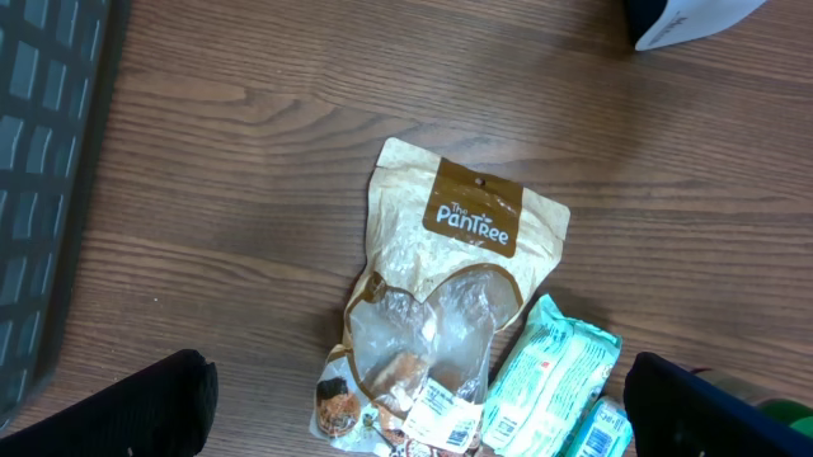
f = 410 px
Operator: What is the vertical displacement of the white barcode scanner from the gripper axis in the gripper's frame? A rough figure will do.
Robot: 76 millimeters up
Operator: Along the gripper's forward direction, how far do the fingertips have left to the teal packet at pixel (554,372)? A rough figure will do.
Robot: 155 millimeters
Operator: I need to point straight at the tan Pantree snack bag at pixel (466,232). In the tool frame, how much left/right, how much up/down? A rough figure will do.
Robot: 41 millimeters to the right, 55 millimeters down
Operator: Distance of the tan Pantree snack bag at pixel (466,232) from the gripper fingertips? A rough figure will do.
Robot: 197 millimeters
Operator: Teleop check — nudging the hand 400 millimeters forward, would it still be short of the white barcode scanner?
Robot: no
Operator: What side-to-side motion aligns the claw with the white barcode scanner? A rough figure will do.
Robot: 185 millimeters to the right
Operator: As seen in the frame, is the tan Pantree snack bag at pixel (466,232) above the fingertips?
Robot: yes
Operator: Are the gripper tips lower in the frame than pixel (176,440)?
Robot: no
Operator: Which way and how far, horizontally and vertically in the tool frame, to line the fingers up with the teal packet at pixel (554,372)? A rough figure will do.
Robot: 108 millimeters to the right, 155 millimeters down
